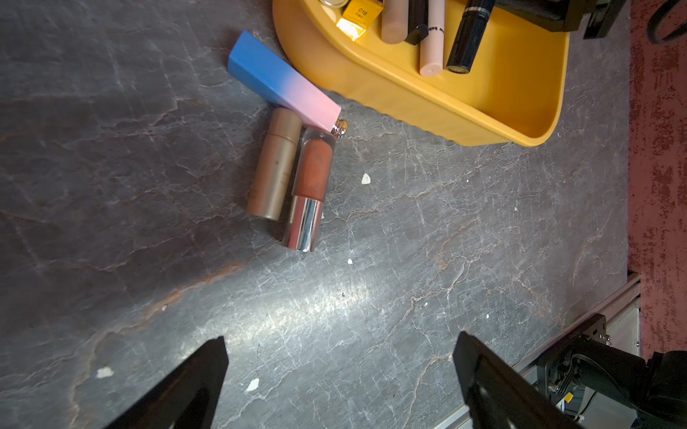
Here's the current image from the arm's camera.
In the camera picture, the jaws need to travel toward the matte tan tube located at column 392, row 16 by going up.
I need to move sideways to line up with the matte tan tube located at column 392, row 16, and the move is 3.9 cm to the right.
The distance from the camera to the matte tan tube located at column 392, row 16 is 18.0 cm.
